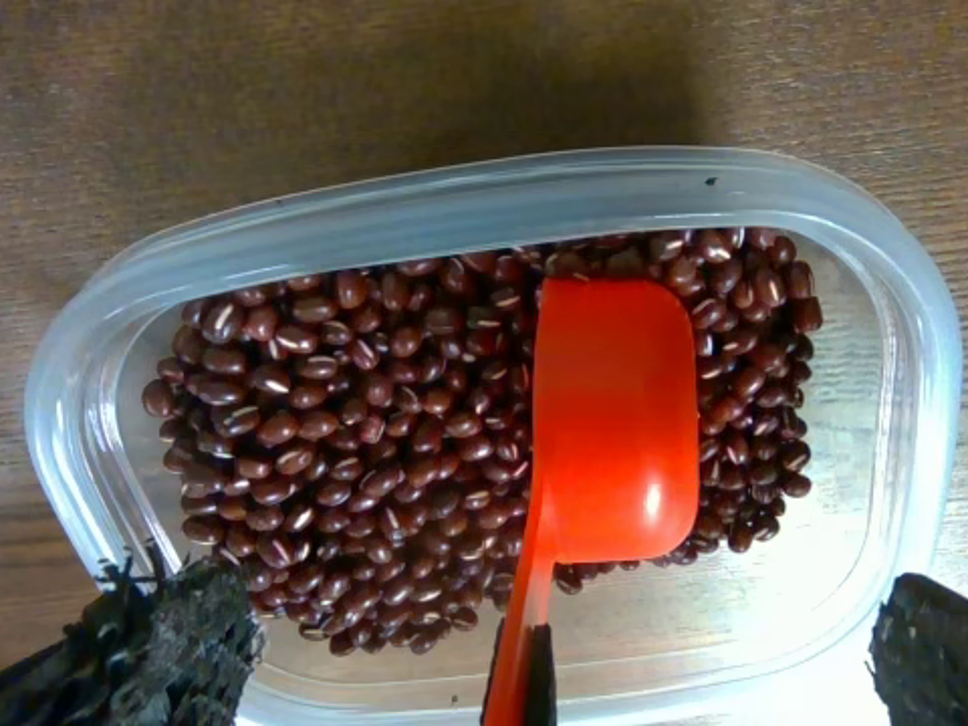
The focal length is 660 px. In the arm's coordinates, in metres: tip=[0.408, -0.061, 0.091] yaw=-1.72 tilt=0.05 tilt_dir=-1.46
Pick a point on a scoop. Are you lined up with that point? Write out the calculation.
Scoop: pixel (616, 426)
Where the gripper would land: (566, 515)
Error right in the image ≈ 0.009 m
Error up in the image ≈ 0.014 m
Image right, in the arm's axes = (cos(yaw), sin(yaw)) = (cos(-1.72), sin(-1.72)) = (-0.149, -0.989)
Image up, in the arm's axes = (-sin(yaw), cos(yaw)) = (0.989, -0.149)
Move = error right * image right + error up * image up = 0.009 * (-0.149, -0.989) + 0.014 * (0.989, -0.149) = (0.013, -0.011) m
Goal = tip + move = (0.408, -0.061) + (0.013, -0.011) = (0.421, -0.072) m
Distance to move = sqrt(0.013^2 + (-0.011)^2) = 0.017 m
Lined up (within 0.02 m)? 0.017 < 0.02, so yes
